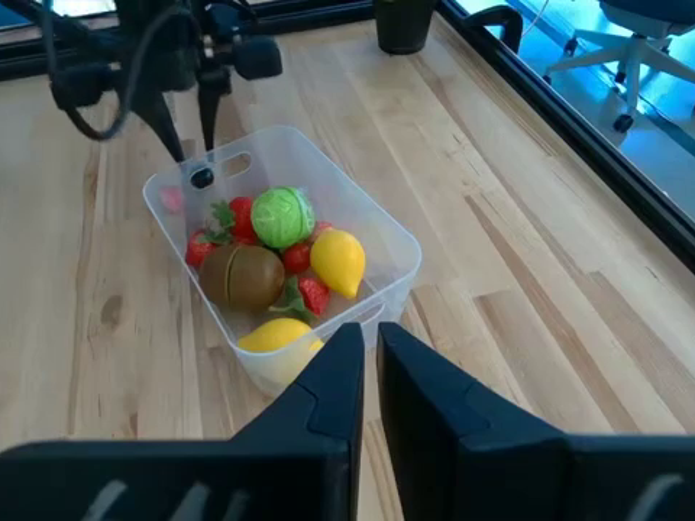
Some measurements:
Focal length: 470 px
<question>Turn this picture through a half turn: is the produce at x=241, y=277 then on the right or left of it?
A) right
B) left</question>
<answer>A</answer>
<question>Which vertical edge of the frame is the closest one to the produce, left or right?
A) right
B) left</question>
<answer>B</answer>
